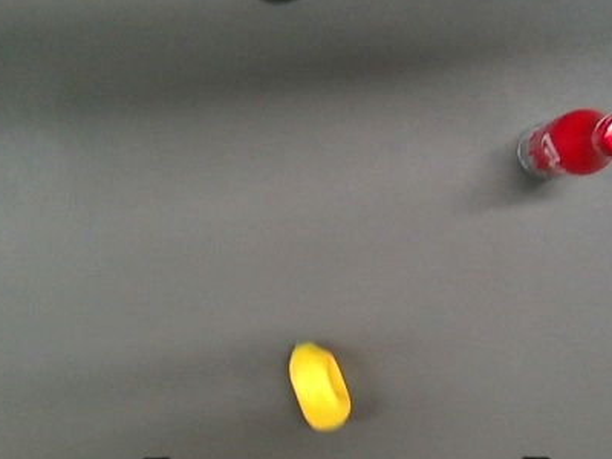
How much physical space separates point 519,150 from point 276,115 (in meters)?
0.23

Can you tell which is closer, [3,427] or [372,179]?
[372,179]

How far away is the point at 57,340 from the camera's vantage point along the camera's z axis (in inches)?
23.96

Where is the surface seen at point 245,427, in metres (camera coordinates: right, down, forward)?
(-0.060, 0.201, 0.596)

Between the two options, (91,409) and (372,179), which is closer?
(372,179)

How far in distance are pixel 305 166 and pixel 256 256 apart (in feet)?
0.33

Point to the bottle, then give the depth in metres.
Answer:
(580,143), 0.412 metres

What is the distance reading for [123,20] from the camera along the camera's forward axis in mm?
582

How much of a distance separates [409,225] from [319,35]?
0.648 feet

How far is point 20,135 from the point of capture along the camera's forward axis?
59.8cm

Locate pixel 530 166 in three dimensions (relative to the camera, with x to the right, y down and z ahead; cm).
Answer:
(20.5, -5.8, 52.3)

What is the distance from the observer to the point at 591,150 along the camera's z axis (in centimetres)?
40.1

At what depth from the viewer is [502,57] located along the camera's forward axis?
0.55 meters

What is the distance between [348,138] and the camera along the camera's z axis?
0.57 metres

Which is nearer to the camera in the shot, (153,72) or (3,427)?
(153,72)

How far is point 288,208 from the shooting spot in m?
0.58

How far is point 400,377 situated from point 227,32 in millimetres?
370

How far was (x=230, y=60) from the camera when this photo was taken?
22.63 inches
